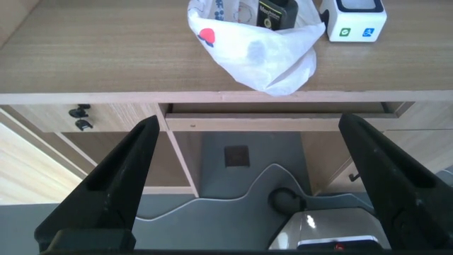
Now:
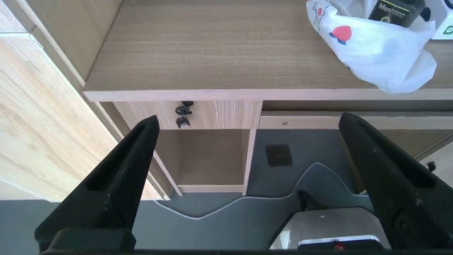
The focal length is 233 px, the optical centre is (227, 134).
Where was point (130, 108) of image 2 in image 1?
[30, 111]
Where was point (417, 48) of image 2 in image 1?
[288, 50]
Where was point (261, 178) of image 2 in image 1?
[217, 179]
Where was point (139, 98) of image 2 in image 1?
[28, 102]
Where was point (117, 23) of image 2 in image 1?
[25, 26]
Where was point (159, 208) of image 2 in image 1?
hidden
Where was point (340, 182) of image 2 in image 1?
[295, 183]
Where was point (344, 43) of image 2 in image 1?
[212, 45]
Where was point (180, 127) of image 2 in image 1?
[82, 130]
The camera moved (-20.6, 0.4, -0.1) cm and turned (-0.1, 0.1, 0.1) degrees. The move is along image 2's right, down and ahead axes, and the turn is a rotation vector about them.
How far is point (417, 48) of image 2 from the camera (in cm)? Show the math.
Match in image 1: (288, 50)
Lens distortion: small
Corrected for the turn = (288, 50) rotated by (0.1, -0.1, -0.1) degrees = (287, 49)
Shift in x = 287 - 417 = -130 px
Pixels from centre = 287 - 227 = 60 px
Depth = (focal length * move right - pixels from centre * move ahead) / shift = (233 * (-20.6) - 60 * (-0.1)) / (-130) = (-4799.8 - (-6)) / (-130) = -4793.8 / (-130) = 36.9 cm
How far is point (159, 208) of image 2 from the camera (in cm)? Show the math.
Match in image 1: hidden, so can't triangulate
Depth: about 101.3 cm
